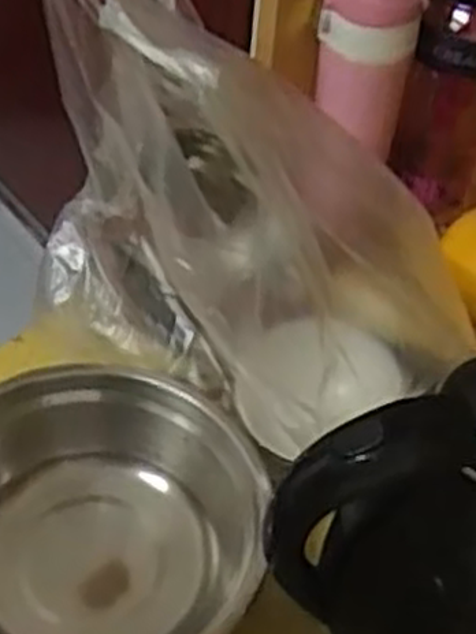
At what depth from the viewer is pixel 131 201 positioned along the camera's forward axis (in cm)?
70.0

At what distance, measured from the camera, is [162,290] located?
2.353 feet

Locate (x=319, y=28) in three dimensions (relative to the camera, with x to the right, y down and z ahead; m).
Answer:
(0.056, -0.201, 0.755)

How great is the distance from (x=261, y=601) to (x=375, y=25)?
0.41m

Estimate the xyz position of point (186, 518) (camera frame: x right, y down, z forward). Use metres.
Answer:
(-0.036, 0.143, 0.705)

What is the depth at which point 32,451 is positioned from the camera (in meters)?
0.71

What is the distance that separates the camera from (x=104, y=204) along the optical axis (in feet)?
2.30

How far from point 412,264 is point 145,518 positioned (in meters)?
0.26

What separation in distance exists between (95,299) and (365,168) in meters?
0.23

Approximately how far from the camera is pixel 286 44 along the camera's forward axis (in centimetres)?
80.0

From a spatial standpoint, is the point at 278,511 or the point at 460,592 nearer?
the point at 278,511

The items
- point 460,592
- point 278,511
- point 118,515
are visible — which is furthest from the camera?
point 118,515

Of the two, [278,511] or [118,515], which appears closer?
[278,511]

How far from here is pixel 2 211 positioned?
2.15 meters

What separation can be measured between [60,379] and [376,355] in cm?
23.4

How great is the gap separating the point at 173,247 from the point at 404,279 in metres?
0.15

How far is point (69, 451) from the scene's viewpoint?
718mm

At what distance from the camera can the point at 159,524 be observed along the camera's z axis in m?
0.71

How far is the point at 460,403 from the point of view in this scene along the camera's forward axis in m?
0.53

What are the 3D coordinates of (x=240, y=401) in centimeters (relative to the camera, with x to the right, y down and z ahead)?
(0.1, 5.7, 67.7)

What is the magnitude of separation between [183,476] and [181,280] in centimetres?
18.6

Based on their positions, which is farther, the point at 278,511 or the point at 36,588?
the point at 36,588

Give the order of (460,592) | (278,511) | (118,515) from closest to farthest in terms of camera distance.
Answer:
(278,511), (460,592), (118,515)
